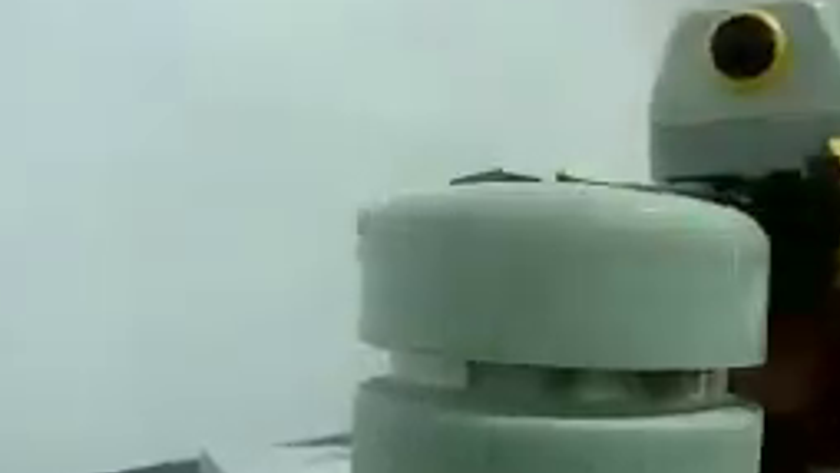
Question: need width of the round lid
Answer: 2.0 cm.

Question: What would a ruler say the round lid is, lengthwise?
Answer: 5.1 cm.

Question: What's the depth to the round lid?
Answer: 7.6 cm.

